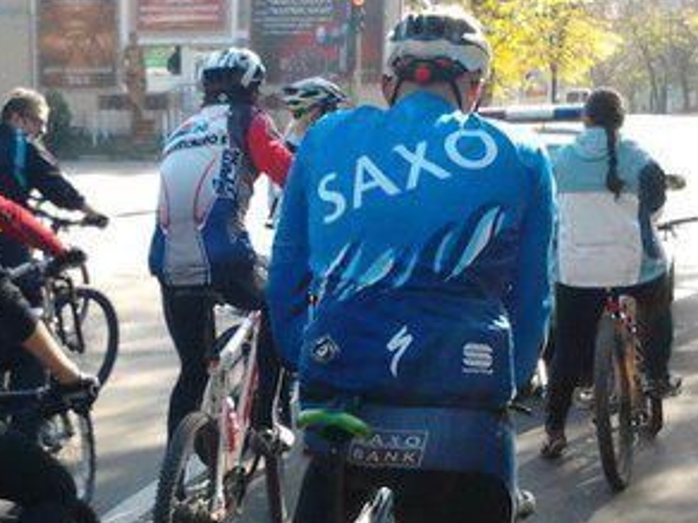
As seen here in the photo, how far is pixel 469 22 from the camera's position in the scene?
122 inches

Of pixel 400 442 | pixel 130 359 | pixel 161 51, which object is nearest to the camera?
pixel 400 442

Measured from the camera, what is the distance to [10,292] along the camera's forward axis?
11.3ft

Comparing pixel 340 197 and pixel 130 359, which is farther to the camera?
pixel 130 359

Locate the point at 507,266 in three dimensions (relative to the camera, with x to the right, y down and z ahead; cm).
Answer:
(32, 1, 288)

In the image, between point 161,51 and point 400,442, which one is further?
point 161,51

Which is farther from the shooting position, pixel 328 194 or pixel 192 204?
pixel 192 204

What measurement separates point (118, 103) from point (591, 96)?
3729 centimetres

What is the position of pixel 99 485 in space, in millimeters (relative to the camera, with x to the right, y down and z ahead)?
(-1134, 1024, 6341)

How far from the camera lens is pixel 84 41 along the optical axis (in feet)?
142

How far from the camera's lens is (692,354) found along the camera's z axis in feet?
33.6

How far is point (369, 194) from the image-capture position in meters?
2.80

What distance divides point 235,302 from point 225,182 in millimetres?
462

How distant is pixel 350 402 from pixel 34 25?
4248 cm

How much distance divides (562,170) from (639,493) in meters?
1.53

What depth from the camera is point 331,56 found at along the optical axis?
42921 mm

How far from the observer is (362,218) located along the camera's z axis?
281cm

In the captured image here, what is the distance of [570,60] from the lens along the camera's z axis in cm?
5024

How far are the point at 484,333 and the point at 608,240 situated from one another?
394cm

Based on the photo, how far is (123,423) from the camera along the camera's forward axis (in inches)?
302

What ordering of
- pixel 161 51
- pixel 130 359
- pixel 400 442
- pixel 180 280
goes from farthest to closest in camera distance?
pixel 161 51 → pixel 130 359 → pixel 180 280 → pixel 400 442

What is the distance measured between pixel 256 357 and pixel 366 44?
125 ft

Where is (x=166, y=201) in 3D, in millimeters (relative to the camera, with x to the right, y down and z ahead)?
(-697, -229, 5342)
